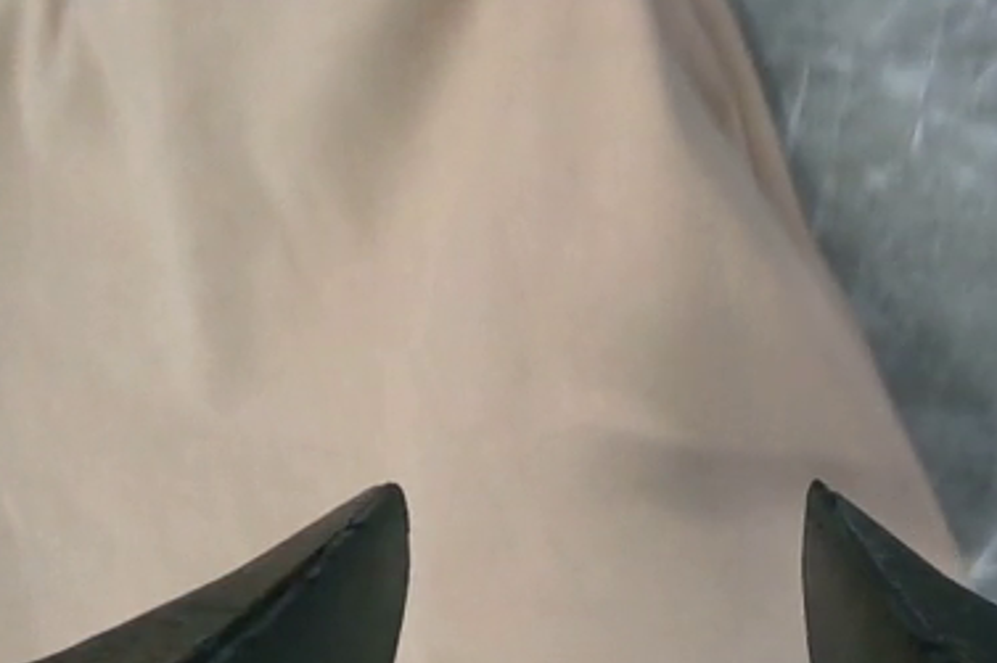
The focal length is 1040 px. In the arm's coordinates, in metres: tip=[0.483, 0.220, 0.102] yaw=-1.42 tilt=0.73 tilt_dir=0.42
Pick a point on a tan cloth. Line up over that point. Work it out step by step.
Tan cloth: at (284, 143)
Where the gripper would land: (664, 445)
Offset right in the picture ≈ -0.080 m
Offset up in the picture ≈ 0.056 m
Picture right, in the arm's axes = (cos(yaw), sin(yaw)) = (cos(-1.42), sin(-1.42)) = (0.150, -0.989)
Picture up, in the arm's axes = (-sin(yaw), cos(yaw)) = (0.989, 0.150)
Move = offset right · picture right + offset up · picture up = -0.080 · (0.150, -0.989) + 0.056 · (0.989, 0.150) = (0.043, 0.088) m
Goal = tip + move = (0.483, 0.220) + (0.043, 0.088) = (0.526, 0.308) m
Length of the move = √(0.043² + 0.088²) = 0.098 m
Lined up already (within 0.02 m)? 0.098 ≥ 0.02, so no
